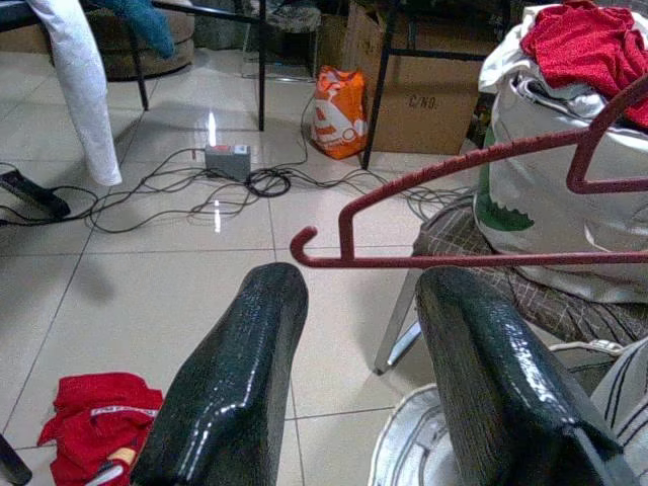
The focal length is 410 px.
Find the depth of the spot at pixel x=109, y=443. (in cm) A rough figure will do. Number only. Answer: 72
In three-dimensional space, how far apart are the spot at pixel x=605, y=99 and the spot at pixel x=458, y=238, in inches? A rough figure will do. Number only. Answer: 12
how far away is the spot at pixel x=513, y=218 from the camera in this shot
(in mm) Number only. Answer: 648
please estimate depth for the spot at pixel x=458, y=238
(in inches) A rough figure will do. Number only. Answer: 28
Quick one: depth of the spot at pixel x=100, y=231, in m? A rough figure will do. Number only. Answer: 1.17
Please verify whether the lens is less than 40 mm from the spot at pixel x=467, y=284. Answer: no
